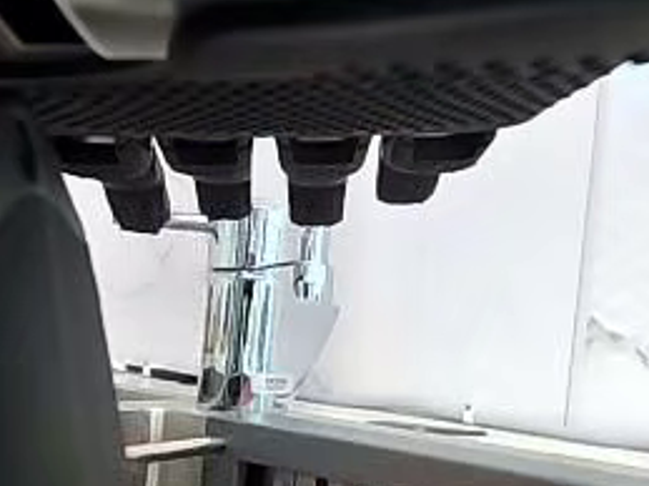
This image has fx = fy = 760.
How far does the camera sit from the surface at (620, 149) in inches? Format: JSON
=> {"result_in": 16.4}
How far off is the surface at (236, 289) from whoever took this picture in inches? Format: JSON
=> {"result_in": 14.2}
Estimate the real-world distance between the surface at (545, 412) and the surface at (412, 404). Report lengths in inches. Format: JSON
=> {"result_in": 3.1}
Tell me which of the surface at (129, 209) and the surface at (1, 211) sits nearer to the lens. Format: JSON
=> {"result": "surface at (1, 211)"}
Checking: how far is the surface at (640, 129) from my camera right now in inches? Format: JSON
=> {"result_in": 16.2}
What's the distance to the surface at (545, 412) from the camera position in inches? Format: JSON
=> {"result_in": 16.2}
